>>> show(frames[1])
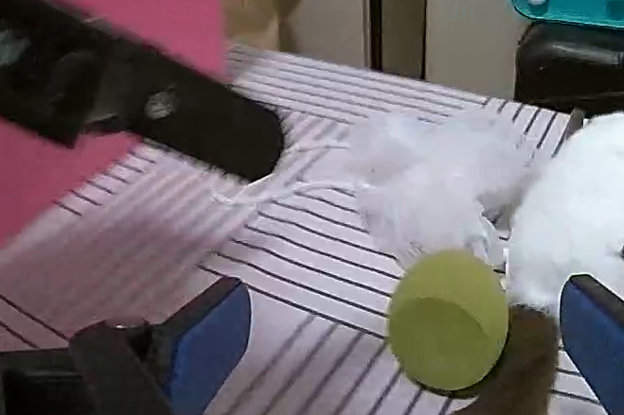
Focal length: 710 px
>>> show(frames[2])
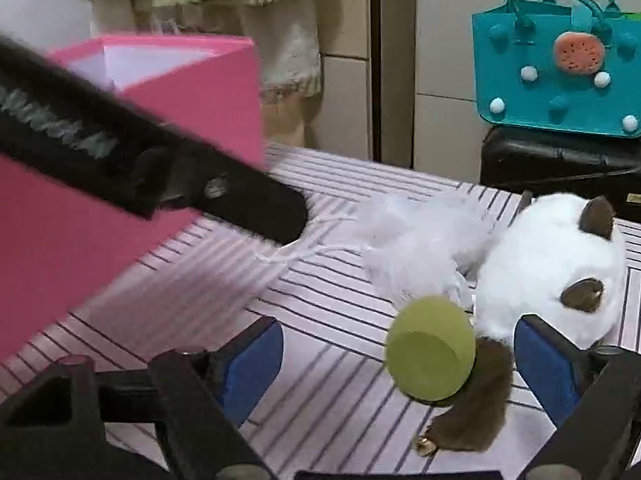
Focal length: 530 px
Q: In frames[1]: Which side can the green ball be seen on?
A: Right.
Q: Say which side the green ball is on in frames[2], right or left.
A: Right.
